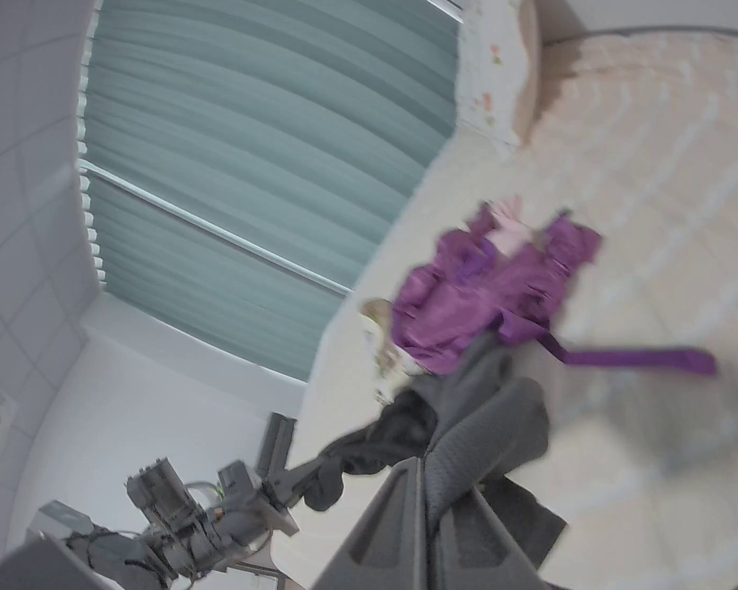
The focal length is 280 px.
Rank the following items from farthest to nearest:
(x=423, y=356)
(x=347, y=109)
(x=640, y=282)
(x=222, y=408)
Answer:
(x=222, y=408), (x=347, y=109), (x=423, y=356), (x=640, y=282)

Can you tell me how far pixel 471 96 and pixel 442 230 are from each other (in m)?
0.464

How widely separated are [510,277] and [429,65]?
1.421 metres

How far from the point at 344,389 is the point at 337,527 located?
1.513 feet

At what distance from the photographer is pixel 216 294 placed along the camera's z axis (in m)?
2.389

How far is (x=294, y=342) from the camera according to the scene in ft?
8.864

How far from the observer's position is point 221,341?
285.3cm

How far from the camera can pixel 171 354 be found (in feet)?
8.654

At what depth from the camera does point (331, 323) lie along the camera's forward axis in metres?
1.854

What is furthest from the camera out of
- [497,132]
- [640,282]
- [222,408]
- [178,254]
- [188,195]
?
[222,408]

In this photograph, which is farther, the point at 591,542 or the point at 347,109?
the point at 347,109

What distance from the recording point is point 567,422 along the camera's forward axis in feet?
0.627

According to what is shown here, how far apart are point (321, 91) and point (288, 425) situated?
9.448 ft

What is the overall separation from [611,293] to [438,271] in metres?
0.232

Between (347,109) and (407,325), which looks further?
(347,109)

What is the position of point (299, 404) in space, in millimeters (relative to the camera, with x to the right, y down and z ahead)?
(-797, 1194, 2927)

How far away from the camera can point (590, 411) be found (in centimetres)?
17.5

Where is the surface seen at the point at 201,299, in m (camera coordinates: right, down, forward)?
(-1.587, 0.018, 2.466)

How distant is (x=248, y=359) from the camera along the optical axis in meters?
2.993

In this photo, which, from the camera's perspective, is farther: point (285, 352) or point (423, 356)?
point (285, 352)

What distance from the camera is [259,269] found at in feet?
7.033

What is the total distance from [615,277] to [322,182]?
5.433ft

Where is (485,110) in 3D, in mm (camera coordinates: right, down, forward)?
(255, -441, 546)
